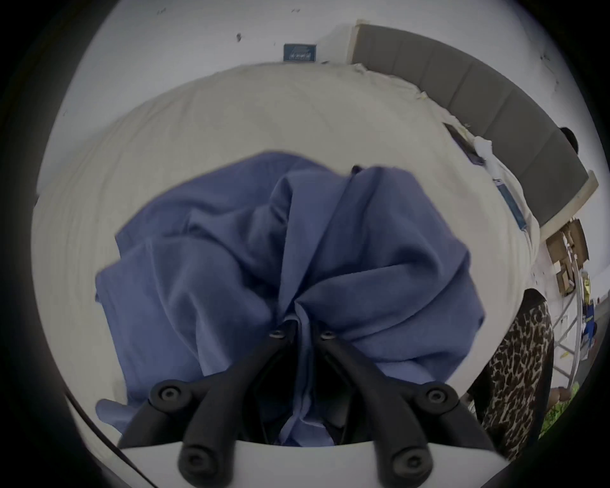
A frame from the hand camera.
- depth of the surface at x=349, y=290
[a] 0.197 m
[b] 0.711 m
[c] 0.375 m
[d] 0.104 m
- [d]
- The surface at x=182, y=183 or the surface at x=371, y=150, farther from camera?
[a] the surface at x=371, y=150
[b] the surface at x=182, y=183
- [a]
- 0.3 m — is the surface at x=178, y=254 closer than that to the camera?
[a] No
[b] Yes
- [b]
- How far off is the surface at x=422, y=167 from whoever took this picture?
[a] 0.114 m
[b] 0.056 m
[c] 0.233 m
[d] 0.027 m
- [c]
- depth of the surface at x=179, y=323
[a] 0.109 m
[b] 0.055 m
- [a]
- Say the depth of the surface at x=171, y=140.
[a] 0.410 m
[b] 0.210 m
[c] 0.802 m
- [b]
